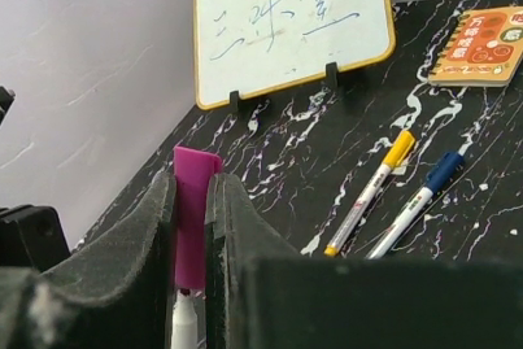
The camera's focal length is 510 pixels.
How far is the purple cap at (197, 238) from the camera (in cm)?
14.5
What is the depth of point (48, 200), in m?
0.75
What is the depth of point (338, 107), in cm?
58.9
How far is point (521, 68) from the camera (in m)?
0.46
